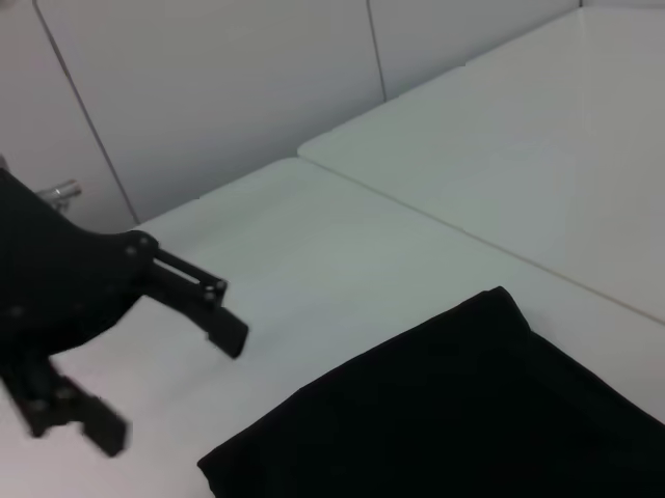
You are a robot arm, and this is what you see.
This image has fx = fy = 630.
The distance from the camera to the black shirt @ [447, 416] is 0.41 m.
The spot at pixel [555, 185] appears at a camera distance of 0.62 m.
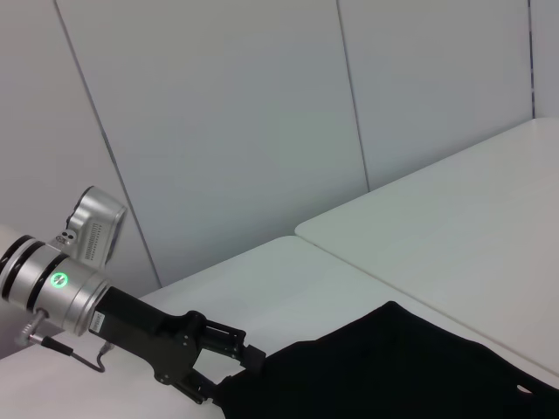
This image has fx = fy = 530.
The distance from the camera to the shirt @ [402, 367] is 0.49 m.
The pale panelled wall @ [263, 131] appears at a camera distance of 0.83 m.
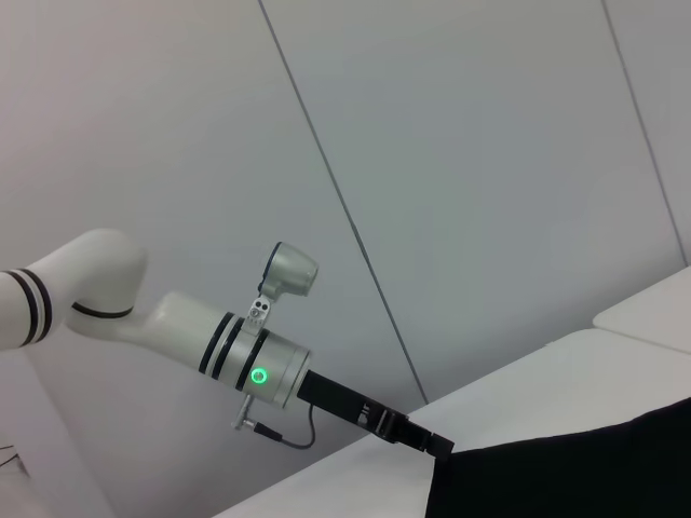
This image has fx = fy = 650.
The distance from the camera to the plain wall @ [454, 162] is 0.81 m.
The shirt @ [572, 465] appears at a camera distance of 0.53 m.
